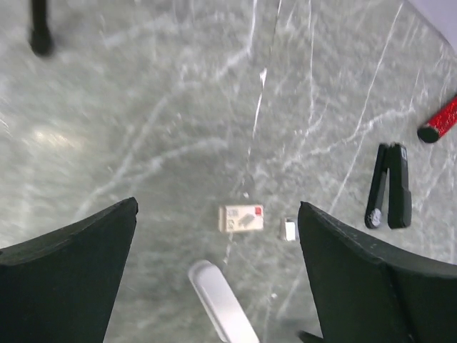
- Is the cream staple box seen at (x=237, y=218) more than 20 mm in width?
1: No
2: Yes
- 2: Yes
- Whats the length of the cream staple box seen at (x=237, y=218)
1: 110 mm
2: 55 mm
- 2: 55 mm
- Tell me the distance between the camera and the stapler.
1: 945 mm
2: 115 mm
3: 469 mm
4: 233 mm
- 3: 469 mm
